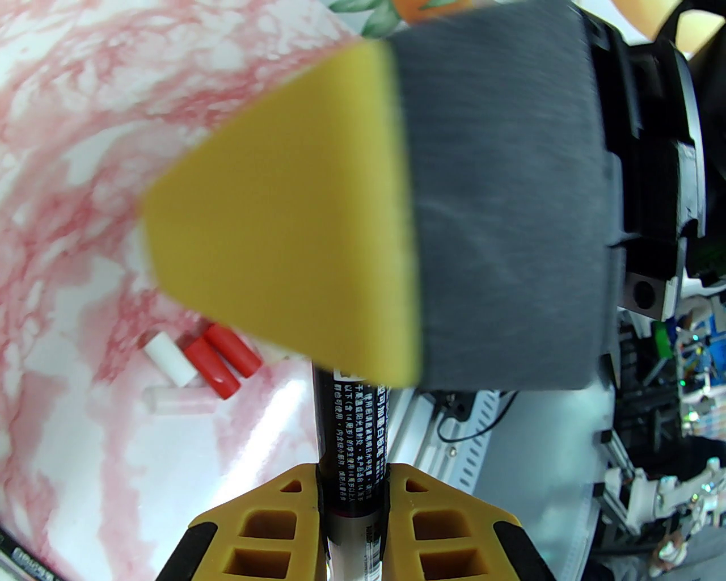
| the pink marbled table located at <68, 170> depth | 7.2 inches |
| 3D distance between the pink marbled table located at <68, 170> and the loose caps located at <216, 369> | 6.4 inches |
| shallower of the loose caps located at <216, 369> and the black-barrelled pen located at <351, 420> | the black-barrelled pen |
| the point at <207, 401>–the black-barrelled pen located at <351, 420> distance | 6.6 inches |
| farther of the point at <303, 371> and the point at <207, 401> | the point at <303, 371> |
